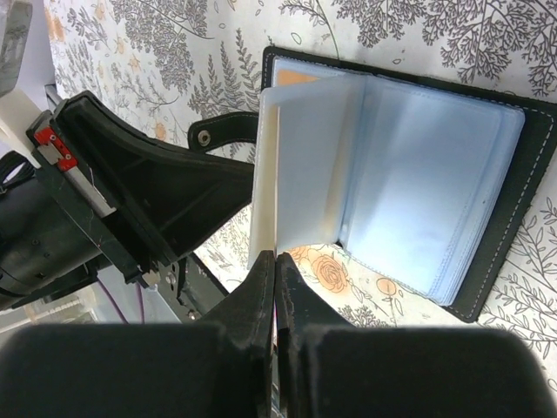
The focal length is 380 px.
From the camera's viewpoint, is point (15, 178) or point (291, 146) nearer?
point (291, 146)

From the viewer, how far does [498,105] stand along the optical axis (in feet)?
0.466

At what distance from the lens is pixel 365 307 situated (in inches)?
9.28

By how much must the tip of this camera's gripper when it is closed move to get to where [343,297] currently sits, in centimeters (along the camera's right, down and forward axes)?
(4.3, 3.8, 9.7)

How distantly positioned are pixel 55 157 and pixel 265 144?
0.310ft

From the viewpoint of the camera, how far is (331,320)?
8.2 centimetres

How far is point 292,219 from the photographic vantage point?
0.616 ft

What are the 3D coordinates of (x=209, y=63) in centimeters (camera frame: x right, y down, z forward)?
(-5.0, -10.4, 27.0)

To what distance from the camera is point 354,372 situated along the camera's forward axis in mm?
31

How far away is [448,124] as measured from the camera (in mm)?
155

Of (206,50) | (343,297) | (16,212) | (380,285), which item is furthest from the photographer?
(206,50)

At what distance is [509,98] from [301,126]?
81 millimetres

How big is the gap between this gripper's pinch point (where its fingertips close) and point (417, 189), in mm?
76

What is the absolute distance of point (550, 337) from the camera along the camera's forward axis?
0.528 feet

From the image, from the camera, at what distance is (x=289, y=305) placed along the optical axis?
0.090m

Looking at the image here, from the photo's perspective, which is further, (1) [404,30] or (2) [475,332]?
(1) [404,30]

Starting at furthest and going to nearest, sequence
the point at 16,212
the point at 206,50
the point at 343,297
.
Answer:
the point at 206,50 → the point at 343,297 → the point at 16,212

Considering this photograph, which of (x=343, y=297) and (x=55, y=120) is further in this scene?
(x=343, y=297)

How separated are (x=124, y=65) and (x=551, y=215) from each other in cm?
36.9

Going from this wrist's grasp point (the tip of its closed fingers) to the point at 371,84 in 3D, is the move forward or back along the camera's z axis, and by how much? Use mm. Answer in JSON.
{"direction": "forward", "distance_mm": 27}

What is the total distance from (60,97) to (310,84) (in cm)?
52.5

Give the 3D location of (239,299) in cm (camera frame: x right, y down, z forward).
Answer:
(-1.0, 2.3, 9.4)

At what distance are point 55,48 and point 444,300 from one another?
55.6 centimetres

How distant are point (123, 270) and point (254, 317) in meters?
0.141

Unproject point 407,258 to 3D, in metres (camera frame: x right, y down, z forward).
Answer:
(0.065, 0.025, 0.189)

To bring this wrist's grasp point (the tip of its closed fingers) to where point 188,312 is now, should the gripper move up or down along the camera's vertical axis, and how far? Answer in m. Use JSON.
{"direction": "down", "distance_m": 0.099}

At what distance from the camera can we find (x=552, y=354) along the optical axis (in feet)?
0.532
